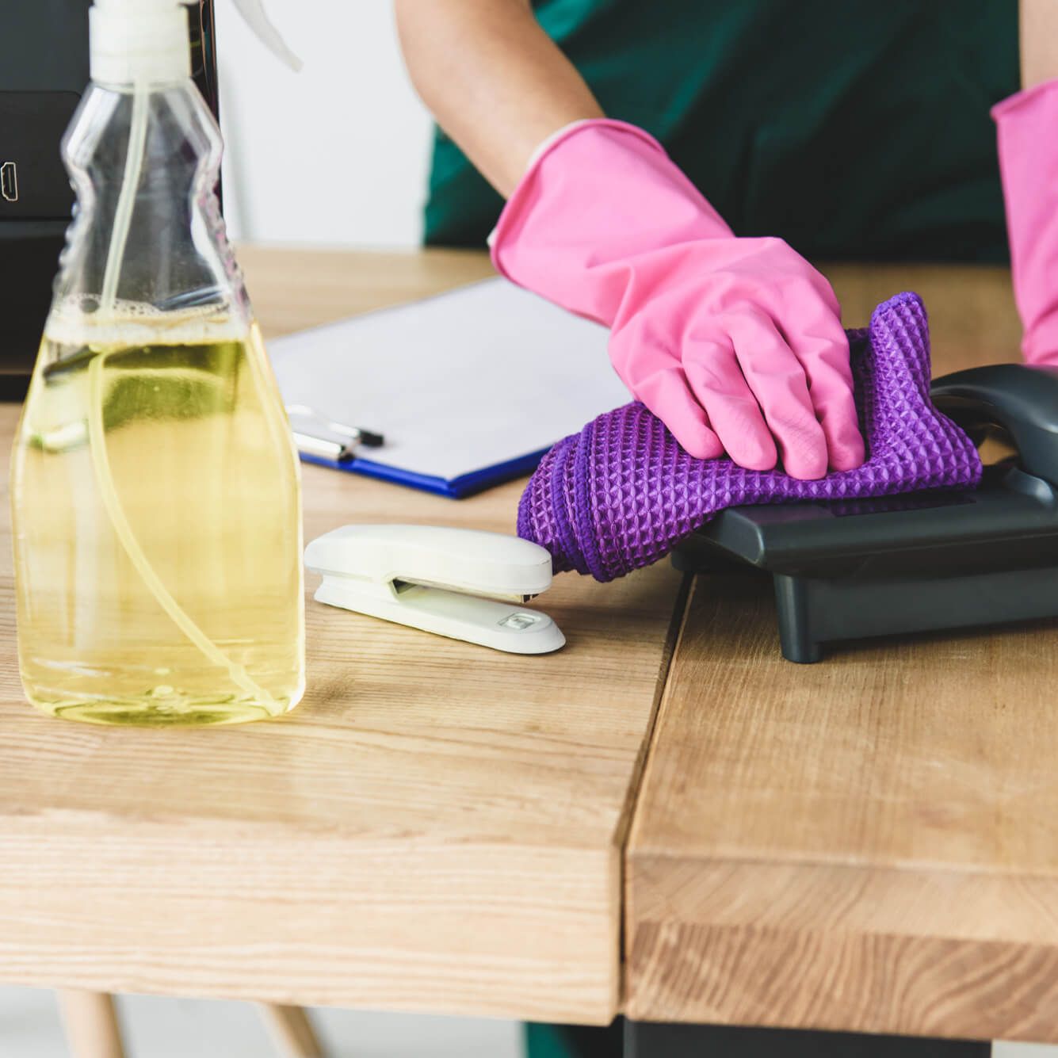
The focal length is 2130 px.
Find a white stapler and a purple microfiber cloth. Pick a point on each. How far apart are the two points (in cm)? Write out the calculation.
White stapler: at (441, 582), depth ≈ 93.6 cm
Purple microfiber cloth: at (677, 490), depth ≈ 94.0 cm
Offset in the image plane ≈ 11.2 cm
Depth offset = 94.0 - 93.6 = 0.4 cm
Total distance = sqrt(offset in the image plane^2 + depth offset^2) = sqrt(11.2^2 + 0.4^2) = 11.2 cm
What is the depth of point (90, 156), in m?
0.82
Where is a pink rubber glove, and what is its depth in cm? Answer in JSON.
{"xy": [685, 300], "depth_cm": 108.4}
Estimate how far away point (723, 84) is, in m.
1.72
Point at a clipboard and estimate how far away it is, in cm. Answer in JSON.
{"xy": [453, 383], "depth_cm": 127.3}
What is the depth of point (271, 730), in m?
0.88
